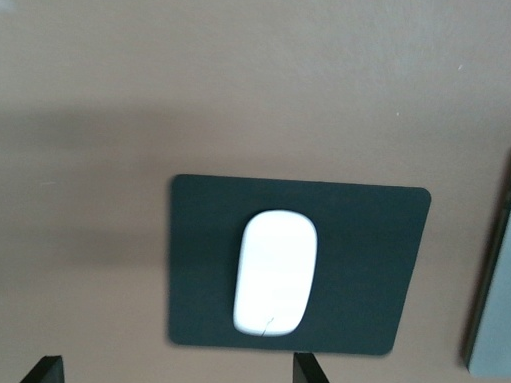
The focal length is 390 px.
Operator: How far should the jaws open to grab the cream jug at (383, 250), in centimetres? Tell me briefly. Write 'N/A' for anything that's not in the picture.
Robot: N/A
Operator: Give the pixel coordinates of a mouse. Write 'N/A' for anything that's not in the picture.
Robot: (275, 273)
